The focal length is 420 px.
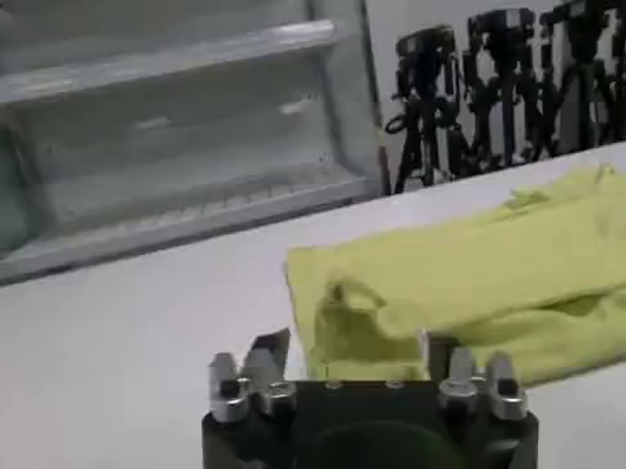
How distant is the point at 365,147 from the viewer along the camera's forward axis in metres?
1.037

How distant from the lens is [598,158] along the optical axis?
0.608 m

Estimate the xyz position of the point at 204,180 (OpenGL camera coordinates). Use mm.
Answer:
(-349, 175, -1379)

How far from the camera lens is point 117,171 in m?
1.329

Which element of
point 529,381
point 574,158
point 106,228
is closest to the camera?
point 529,381

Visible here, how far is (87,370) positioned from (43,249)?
844 mm

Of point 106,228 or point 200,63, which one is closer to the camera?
point 200,63

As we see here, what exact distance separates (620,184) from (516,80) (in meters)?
0.882

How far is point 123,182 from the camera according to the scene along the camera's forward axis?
4.397 feet

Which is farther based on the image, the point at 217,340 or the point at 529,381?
the point at 217,340

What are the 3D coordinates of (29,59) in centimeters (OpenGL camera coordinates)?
(-81.2, 50.3, -124.0)

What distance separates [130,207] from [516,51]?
4.016 ft

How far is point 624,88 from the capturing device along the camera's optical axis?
1.276m

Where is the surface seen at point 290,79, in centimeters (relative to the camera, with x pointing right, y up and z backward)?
(-7.2, 49.0, -134.2)

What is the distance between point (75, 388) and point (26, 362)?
8.5 centimetres

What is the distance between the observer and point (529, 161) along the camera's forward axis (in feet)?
4.474

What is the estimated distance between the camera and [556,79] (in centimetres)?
139.0

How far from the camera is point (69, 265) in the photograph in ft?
3.398

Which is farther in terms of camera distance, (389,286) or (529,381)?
(389,286)

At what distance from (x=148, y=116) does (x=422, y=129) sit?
82.3 centimetres

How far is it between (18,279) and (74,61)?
65.8cm

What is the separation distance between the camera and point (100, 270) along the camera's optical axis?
55.9 cm

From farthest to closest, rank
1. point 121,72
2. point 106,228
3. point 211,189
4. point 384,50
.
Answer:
1. point 384,50
2. point 211,189
3. point 106,228
4. point 121,72
